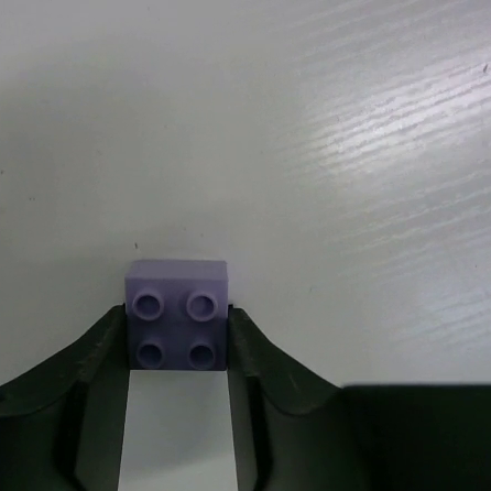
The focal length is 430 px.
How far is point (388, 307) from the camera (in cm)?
14.5
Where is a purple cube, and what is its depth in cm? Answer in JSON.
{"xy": [176, 297], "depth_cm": 13.2}
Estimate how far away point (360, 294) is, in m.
0.144
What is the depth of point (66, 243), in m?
0.146
